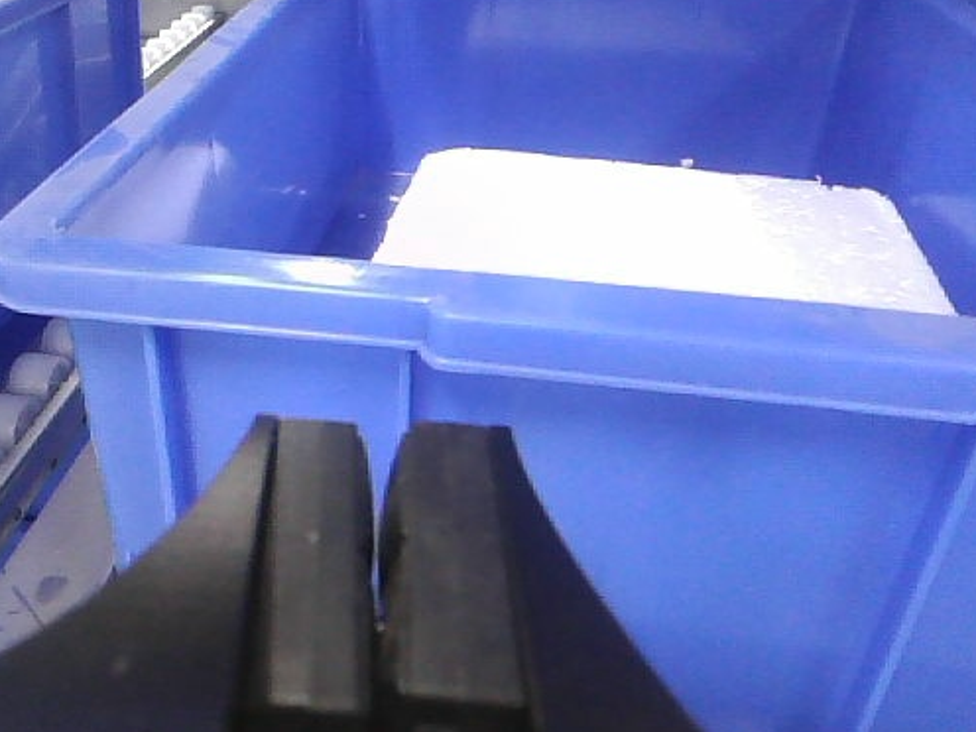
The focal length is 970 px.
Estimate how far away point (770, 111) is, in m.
0.636
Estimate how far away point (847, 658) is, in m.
0.269
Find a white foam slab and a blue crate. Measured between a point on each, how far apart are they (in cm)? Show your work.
White foam slab: at (668, 229), depth ≈ 45.8 cm
Blue crate: at (632, 376), depth ≈ 20.7 cm
Difference across the image ≈ 9.9 cm
Depth difference = 45.8 - 20.7 = 25.1 cm
Straight-line distance = sqrt(difference across the image^2 + depth difference^2) = sqrt(9.9^2 + 25.1^2) = 27.0 cm
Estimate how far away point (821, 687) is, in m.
0.276
